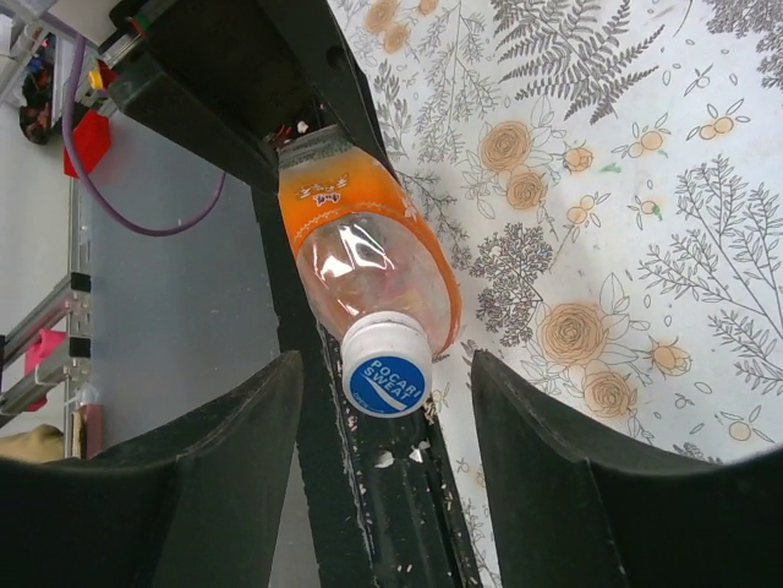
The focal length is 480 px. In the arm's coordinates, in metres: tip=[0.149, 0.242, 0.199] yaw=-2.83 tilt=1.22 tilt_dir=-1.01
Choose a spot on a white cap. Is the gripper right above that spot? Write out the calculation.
White cap: at (387, 355)
Spot straight below the gripper: (402, 364)
Offset right in the picture ≈ -0.004 m
Offset up in the picture ≈ 0.002 m
Picture right, in the arm's axes = (cos(yaw), sin(yaw)) = (cos(-2.83), sin(-2.83)) = (-0.952, -0.307)
Picture up, in the arm's axes = (-sin(yaw), cos(yaw)) = (0.307, -0.952)
Move = offset right × picture right + offset up × picture up = -0.004 × (-0.952, -0.307) + 0.002 × (0.307, -0.952) = (0.004, -0.001) m
Target = tip + move = (0.149, 0.242) + (0.004, -0.001) = (0.153, 0.241) m
Length of the move = √(0.004² + (-0.001)²) = 0.004 m
Lined up (within 0.02 m)? 0.004 < 0.02, so yes
